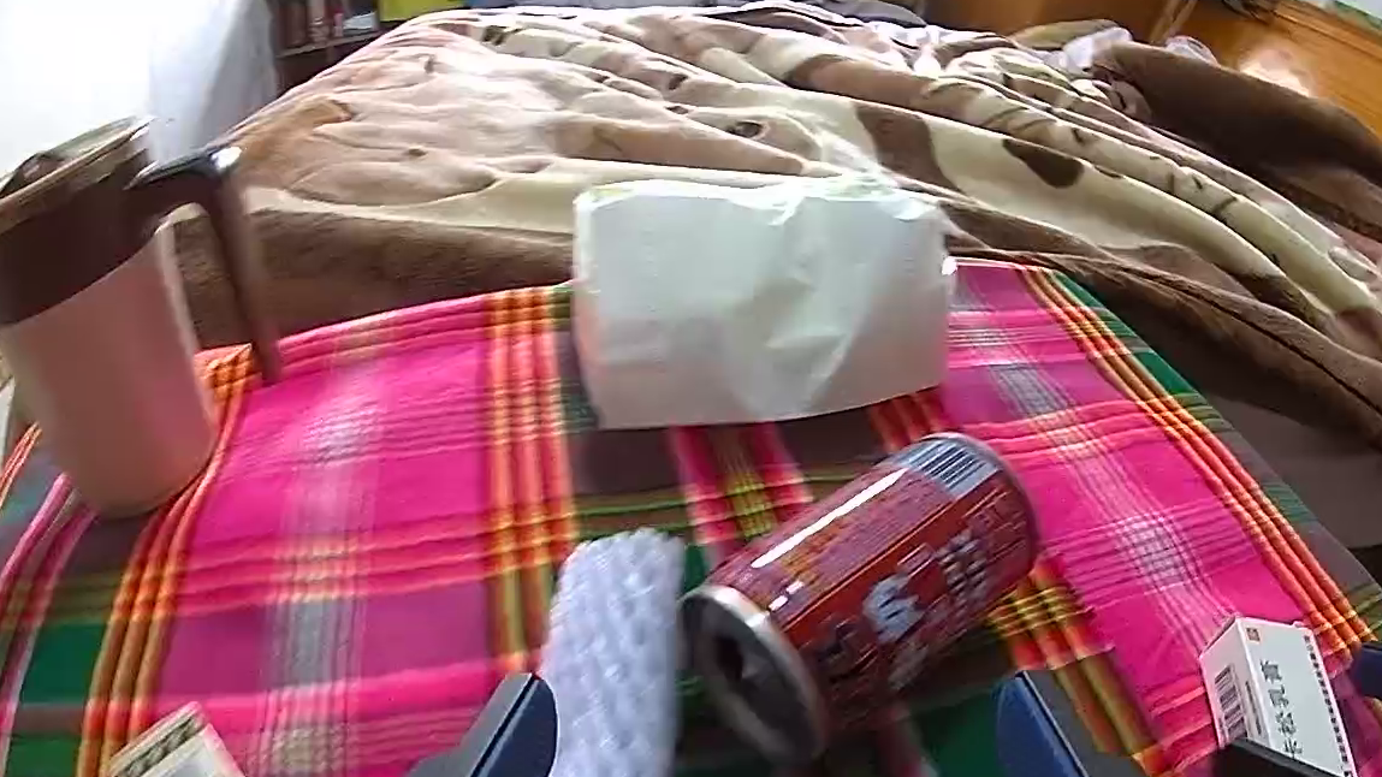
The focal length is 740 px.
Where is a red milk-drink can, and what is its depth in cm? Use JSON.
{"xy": [820, 617], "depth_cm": 15.1}
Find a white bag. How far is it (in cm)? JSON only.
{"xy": [794, 297], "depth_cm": 24.9}
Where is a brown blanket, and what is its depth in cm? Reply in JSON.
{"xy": [433, 167], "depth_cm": 51.9}
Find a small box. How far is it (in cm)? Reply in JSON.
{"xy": [1268, 688], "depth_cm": 16.8}
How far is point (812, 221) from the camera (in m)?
0.258
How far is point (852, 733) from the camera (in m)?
0.183
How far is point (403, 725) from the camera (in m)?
0.168
